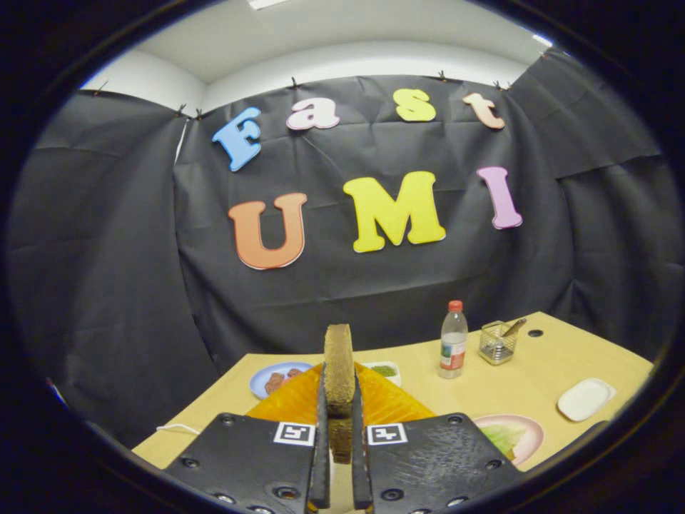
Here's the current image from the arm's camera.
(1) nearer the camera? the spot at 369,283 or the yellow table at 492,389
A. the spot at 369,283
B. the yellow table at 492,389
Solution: B.
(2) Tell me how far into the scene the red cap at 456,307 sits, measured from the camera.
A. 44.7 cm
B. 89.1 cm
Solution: A.
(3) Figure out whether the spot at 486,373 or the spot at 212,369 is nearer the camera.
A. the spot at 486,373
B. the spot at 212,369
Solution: A.
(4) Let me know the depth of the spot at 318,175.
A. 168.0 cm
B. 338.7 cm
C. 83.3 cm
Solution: C.
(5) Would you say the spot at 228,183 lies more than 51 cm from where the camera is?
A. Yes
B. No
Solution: A.
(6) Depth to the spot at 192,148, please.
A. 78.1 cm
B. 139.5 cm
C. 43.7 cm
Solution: A.
